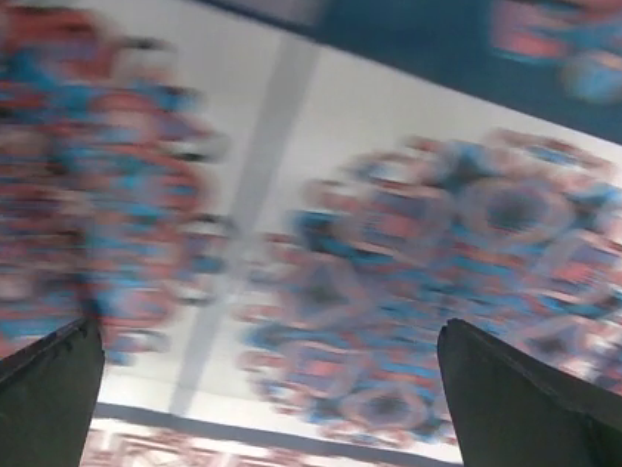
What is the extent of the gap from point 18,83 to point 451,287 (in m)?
0.110

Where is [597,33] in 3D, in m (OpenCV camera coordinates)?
(0.056, -0.039, 0.117)

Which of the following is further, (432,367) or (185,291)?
(432,367)

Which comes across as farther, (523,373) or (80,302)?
(80,302)

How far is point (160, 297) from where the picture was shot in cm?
14.2

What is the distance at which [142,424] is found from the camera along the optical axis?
0.550 feet

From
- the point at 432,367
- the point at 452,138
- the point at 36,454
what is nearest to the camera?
the point at 36,454

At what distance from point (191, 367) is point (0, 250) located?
58mm

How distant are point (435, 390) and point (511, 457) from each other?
6.6 cm

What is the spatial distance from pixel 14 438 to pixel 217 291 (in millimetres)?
60

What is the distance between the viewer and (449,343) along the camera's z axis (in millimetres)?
145

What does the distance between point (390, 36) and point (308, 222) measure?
44mm

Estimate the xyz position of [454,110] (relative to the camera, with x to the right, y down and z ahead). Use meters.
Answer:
(0.030, -0.025, 0.123)

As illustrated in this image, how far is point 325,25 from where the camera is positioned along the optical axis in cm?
11.1

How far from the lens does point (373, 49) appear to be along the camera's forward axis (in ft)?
0.374

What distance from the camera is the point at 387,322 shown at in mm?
154

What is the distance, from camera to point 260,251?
13.7cm

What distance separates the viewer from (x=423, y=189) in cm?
13.3

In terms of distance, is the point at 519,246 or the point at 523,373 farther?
the point at 519,246

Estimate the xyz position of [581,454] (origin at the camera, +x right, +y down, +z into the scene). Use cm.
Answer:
(3.9, 3.2, 8.2)

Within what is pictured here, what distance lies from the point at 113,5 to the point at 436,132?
0.226 feet

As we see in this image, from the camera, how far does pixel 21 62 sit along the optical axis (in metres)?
0.108

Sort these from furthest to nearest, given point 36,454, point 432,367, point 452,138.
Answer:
point 432,367, point 452,138, point 36,454
